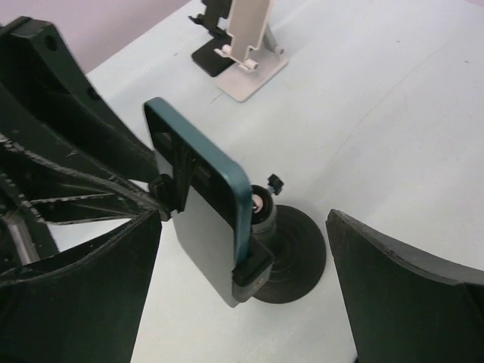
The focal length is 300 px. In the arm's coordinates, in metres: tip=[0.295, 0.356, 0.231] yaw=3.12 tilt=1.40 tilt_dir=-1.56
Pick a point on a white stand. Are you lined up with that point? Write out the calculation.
White stand: pixel (249, 19)
Where the gripper would land if it went straight down: (243, 217)
Offset right in the image ≈ -0.011 m (measured parallel to the ground, though from here the point appears right of the landing spot)
Offset up in the image ≈ 0.325 m
Image right, in the arm's axes = (cos(yaw), sin(yaw)) = (cos(3.12), sin(3.12)) = (-1.000, 0.022)
Image up, in the arm's axes = (-sin(yaw), cos(yaw)) = (-0.022, -1.000)
Move = offset right · image right + offset up · image up = -0.011 · (-1.000, 0.022) + 0.325 · (-0.022, -1.000) = (0.004, -0.325) m
Target = tip + move = (0.295, 0.356) + (0.004, -0.325) = (0.299, 0.031) m
Length of the move = √(0.004² + (-0.325)²) = 0.325 m
Lined up (within 0.02 m)? 0.325 ≥ 0.02, so no
